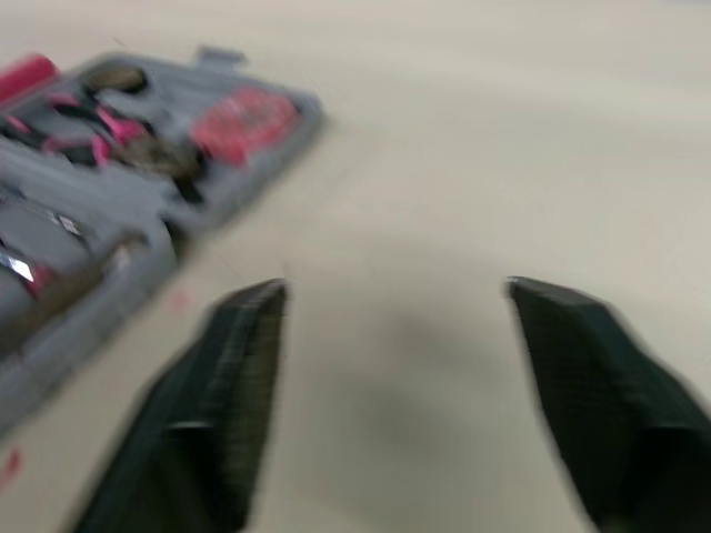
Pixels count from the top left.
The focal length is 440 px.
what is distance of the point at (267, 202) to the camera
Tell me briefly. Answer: Approximately 0.228m.
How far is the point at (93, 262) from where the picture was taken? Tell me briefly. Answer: Roughly 0.191m from the viewpoint.
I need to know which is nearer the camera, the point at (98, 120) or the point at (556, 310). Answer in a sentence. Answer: The point at (556, 310) is closer.
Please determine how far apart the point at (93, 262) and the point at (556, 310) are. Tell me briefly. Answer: Approximately 0.188m.
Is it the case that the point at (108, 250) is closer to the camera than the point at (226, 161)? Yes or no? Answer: yes
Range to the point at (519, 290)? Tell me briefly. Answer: 0.096m, roughly.
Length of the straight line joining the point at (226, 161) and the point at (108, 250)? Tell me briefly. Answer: Straight line: 0.077m.
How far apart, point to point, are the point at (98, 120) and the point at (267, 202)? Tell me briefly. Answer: Looks like 0.135m.
